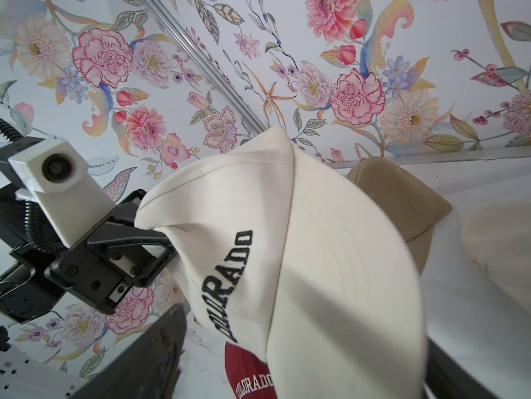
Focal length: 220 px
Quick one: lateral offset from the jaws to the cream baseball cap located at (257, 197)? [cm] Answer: left: 1.5 cm
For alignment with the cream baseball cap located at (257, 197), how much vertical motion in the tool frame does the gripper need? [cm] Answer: up: 2.9 cm
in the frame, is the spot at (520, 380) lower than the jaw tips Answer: yes
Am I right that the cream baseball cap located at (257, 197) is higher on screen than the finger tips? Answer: yes
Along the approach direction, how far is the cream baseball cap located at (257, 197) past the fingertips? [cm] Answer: roughly 4.8 cm
